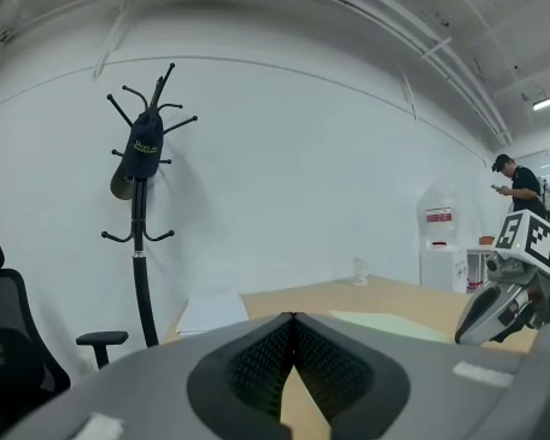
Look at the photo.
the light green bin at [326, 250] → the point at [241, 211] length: Not in this picture.
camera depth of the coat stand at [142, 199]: 0.59 m.
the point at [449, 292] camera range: 0.50 m.
